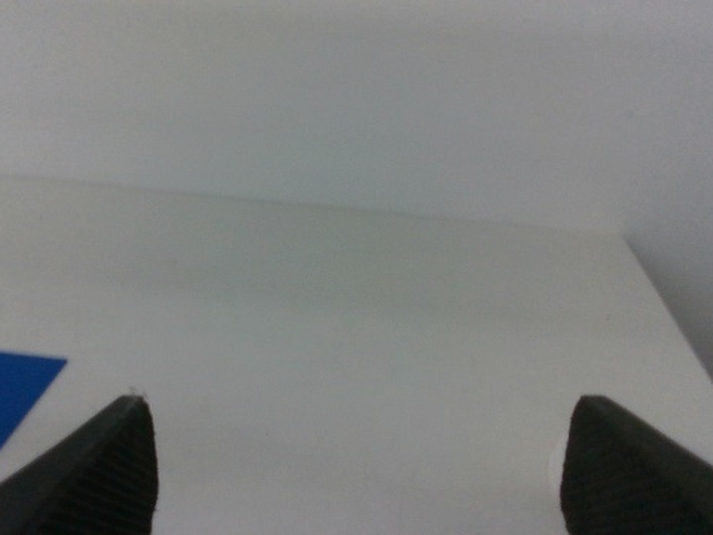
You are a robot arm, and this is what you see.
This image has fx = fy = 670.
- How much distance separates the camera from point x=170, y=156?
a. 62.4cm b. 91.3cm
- a.
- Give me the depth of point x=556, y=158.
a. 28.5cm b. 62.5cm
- b.
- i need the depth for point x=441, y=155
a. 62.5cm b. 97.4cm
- a.
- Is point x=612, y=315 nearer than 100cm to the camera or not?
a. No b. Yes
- b.
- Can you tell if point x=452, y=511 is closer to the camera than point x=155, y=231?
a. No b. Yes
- b.
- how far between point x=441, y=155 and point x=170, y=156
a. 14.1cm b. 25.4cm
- b.
